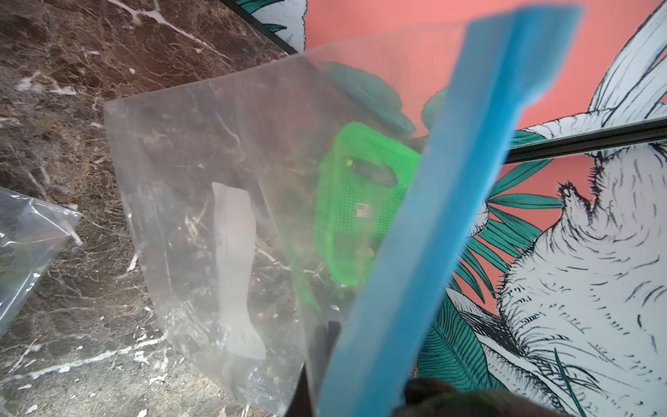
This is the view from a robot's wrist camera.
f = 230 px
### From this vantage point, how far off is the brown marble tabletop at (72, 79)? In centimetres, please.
27 centimetres

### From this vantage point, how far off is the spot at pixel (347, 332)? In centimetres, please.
9 centimetres

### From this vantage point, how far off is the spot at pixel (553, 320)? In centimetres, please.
53 centimetres

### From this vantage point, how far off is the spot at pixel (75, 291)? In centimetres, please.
26 centimetres

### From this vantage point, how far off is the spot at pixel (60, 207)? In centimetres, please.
26 centimetres

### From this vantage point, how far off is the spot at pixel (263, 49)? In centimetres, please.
42 centimetres

